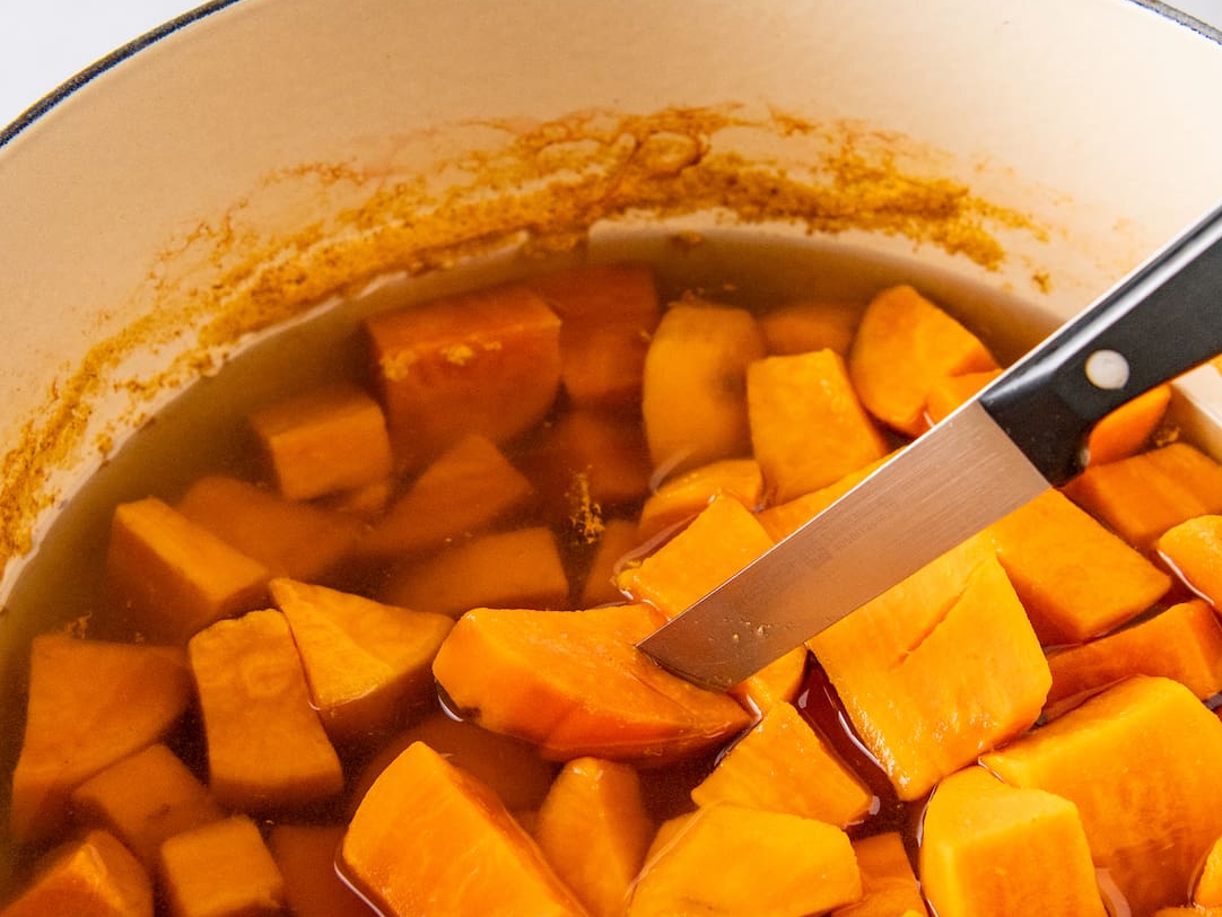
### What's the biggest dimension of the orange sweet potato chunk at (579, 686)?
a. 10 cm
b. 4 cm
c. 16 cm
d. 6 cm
d. 6 cm

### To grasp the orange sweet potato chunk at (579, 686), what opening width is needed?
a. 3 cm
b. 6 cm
a. 3 cm

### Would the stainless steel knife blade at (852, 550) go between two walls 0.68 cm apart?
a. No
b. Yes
a. No

